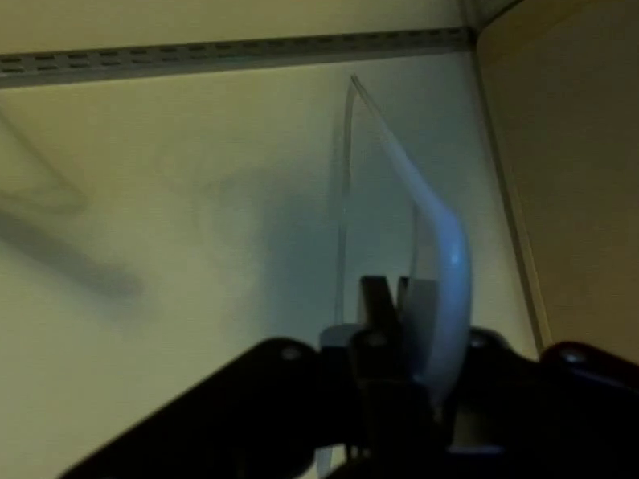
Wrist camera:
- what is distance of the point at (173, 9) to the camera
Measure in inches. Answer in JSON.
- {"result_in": 26.0}
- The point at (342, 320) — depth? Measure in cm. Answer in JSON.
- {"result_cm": 70.0}
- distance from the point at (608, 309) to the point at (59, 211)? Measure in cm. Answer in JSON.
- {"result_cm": 61.1}
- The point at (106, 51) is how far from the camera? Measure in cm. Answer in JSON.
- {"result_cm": 62.4}
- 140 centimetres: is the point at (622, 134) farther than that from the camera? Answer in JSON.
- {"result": false}
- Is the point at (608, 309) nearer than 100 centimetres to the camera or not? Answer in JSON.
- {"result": true}
